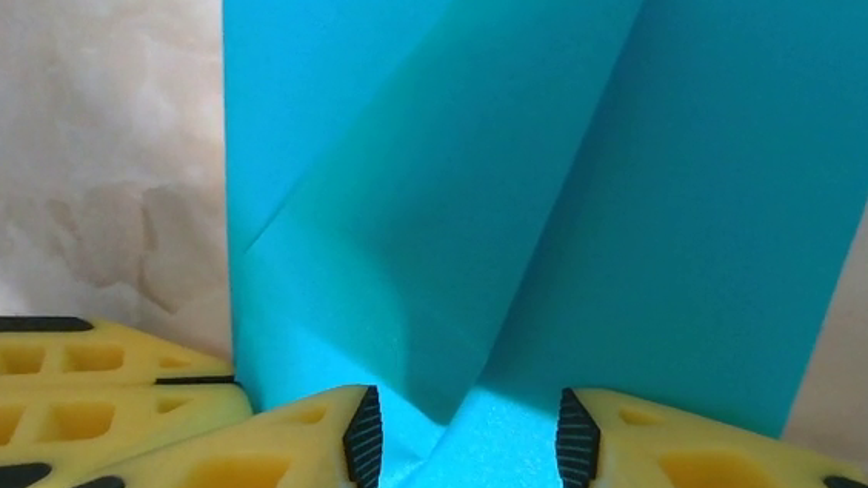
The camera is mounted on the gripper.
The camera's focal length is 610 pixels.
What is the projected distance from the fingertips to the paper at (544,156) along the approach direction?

Around 0.8 cm forward.

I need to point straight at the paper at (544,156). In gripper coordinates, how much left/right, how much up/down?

Go 0.9 cm right and 4.0 cm up.

